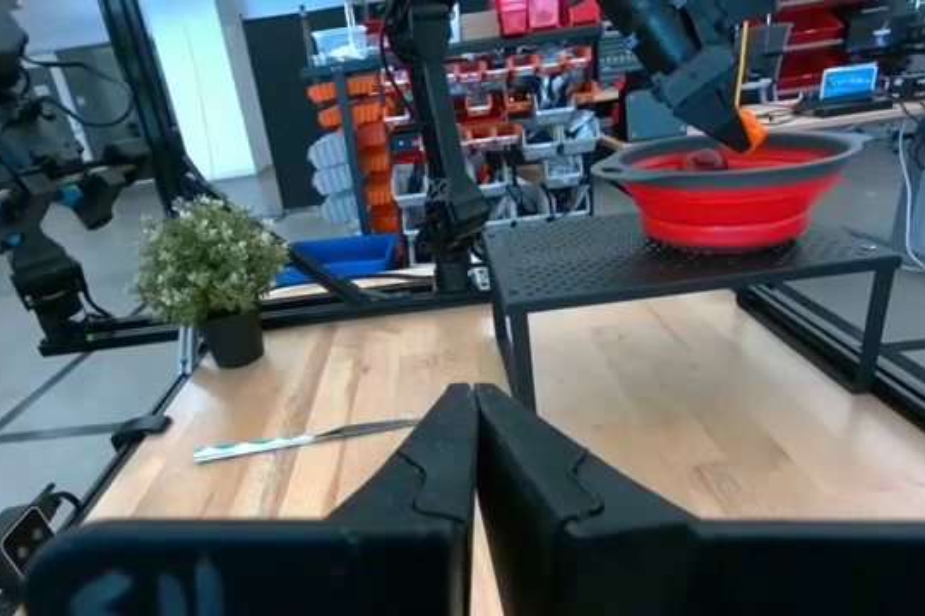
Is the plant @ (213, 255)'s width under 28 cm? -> Yes.
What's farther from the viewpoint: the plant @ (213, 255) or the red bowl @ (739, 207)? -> The plant.
